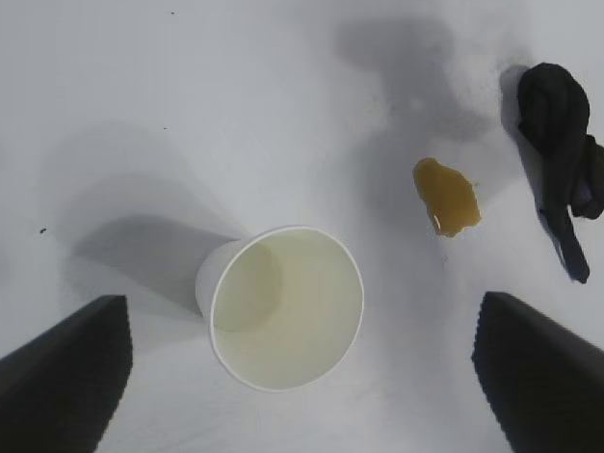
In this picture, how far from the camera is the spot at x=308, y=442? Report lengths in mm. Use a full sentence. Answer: From the viewpoint of this photo, the spot at x=308, y=442 is 296 mm away.
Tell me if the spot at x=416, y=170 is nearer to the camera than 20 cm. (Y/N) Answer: N.
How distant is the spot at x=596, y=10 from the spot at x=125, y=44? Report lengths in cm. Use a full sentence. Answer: The spot at x=125, y=44 and the spot at x=596, y=10 are 34.3 cm apart.
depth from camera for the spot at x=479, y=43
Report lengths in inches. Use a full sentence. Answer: Relative to the camera, the spot at x=479, y=43 sits at a depth of 13.2 in.
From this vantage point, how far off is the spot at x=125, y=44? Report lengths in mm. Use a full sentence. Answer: Along the camera's viewing axis, the spot at x=125, y=44 is 252 mm out.
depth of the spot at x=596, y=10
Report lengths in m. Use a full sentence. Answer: The camera sees the spot at x=596, y=10 at a depth of 0.373 m.
